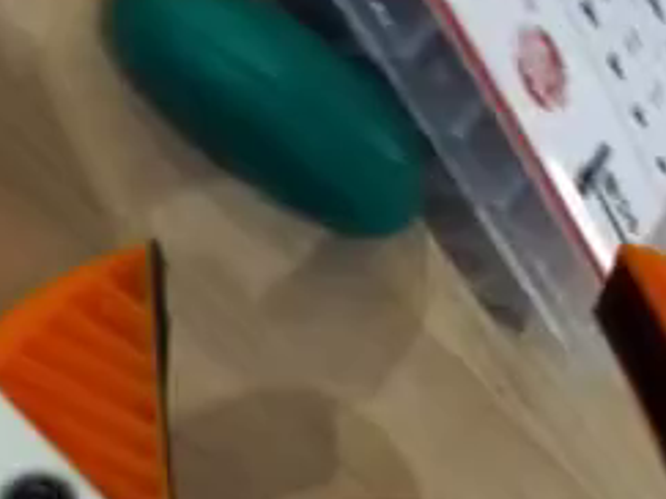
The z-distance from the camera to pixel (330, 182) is 226 millimeters.
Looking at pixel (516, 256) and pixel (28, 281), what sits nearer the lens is pixel (28, 281).
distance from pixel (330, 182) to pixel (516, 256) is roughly 65 millimeters
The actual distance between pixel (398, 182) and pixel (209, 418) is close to 72 millimeters.
